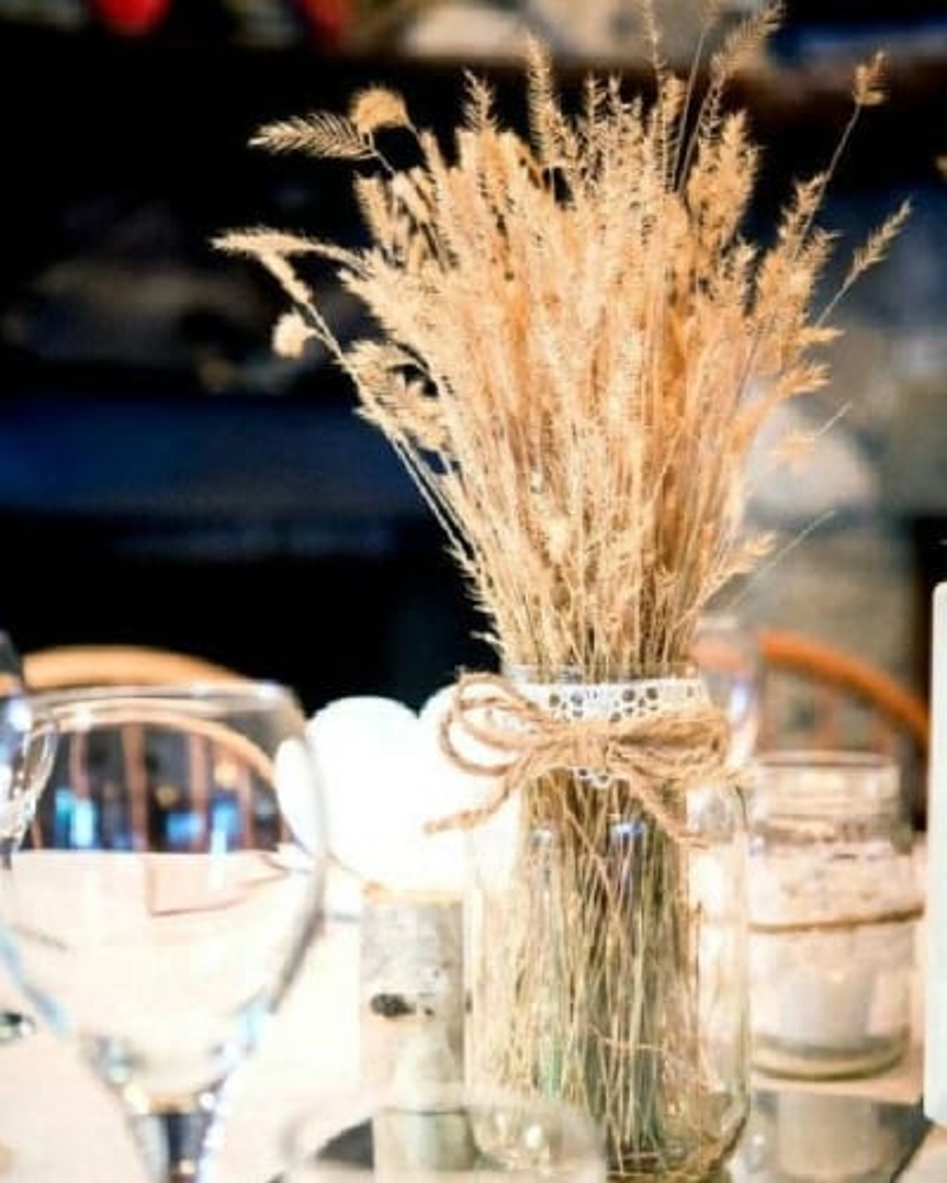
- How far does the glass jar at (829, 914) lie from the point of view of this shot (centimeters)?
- It's roughly 118.7 centimeters from the lens.
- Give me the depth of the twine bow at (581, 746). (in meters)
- Estimated at 1.046 meters.
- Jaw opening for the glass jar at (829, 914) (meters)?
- I'd put it at 0.065 meters.
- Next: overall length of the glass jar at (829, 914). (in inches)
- close to 5.0 inches
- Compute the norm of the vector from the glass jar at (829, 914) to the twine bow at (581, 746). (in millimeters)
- Estimated: 189 millimeters.
